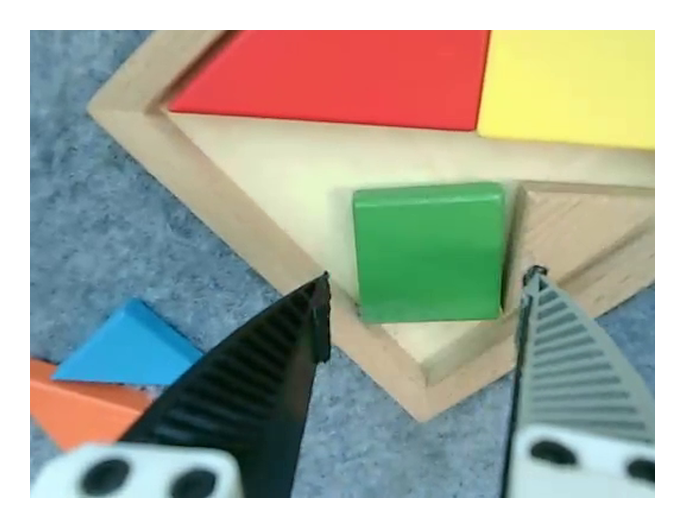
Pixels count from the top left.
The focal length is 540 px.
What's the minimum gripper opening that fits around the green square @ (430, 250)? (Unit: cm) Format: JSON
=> {"result_cm": 3.5}
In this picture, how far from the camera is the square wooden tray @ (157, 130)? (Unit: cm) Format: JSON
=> {"result_cm": 12.2}
